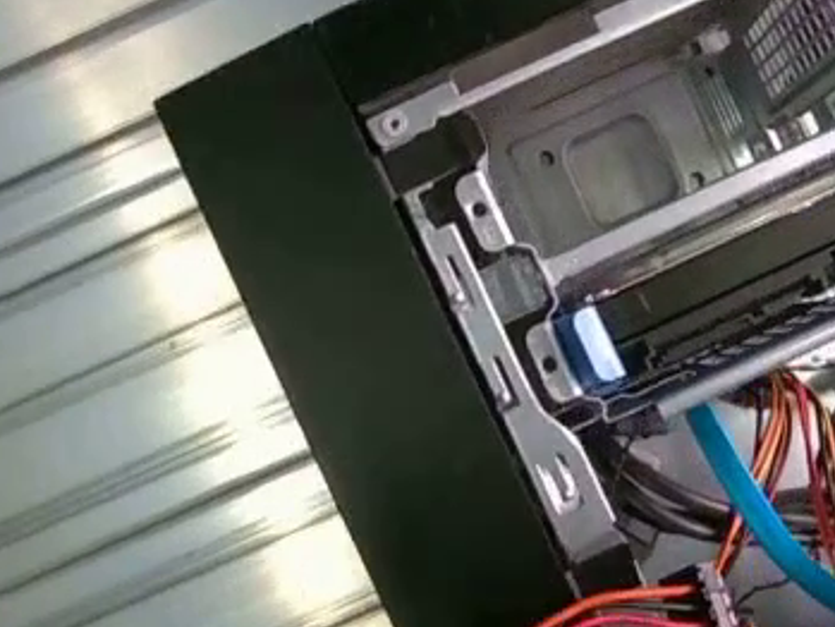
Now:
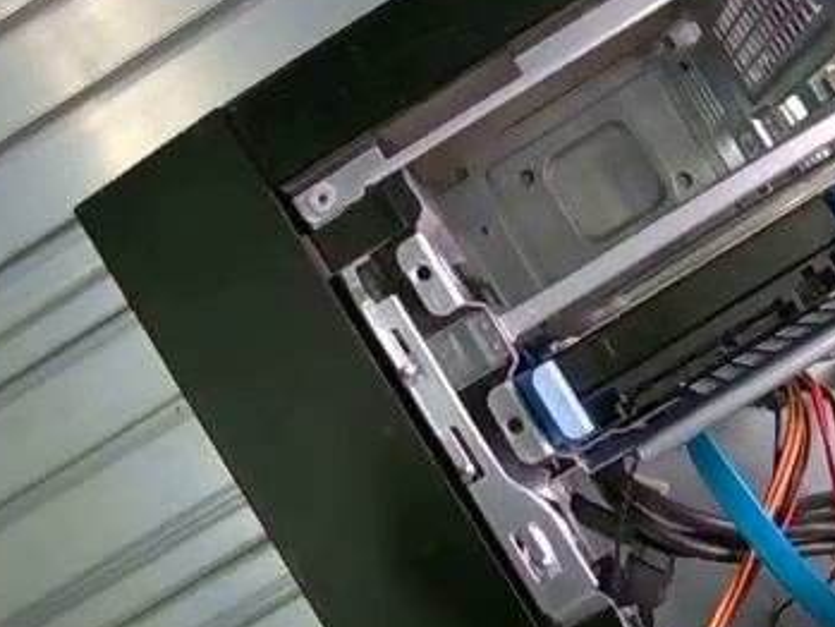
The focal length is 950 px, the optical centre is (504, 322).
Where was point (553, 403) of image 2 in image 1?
[591, 345]
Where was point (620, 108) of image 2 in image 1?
[643, 104]
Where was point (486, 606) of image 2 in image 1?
[509, 529]
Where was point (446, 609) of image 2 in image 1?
[470, 527]
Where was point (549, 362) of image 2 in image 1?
[588, 308]
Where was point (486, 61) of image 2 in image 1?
[569, 13]
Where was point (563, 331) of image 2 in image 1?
[598, 284]
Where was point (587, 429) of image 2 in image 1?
[619, 374]
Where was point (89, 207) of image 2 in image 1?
[168, 102]
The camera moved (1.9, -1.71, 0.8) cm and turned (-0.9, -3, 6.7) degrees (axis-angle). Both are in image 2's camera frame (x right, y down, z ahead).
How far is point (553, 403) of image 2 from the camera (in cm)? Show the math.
Same point in image 1: (591, 345)
Lens distortion: small
Corrected for the turn = (591, 345) rotated by (0.9, 3, -6.7) degrees = (643, 317)
Disparity in x = 643 - 553 = 90 px
Pixels from centre = 643 - 504 = 139 px
Depth = (focal length * move right - pixels from centre * move ahead) / disparity = (950 * 1.9 - 139 * 0.8) / 90 = (1805 - 111.2) / 90 = 1693.8 / 90 = 18.8 cm
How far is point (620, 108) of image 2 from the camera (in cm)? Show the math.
Same point in image 1: (643, 104)
Lens distortion: small
Corrected for the turn = (643, 104) rotated by (0.9, 3, -6.7) degrees = (667, 68)
Disparity in x = 667 - 620 = 47 px
Pixels from centre = 667 - 504 = 163 px
Depth = (focal length * move right - pixels from centre * move ahead) / disparity = (950 * 1.9 - 163 * 0.8) / 47 = (1805 - 130.4) / 47 = 1674.6 / 47 = 35.6 cm
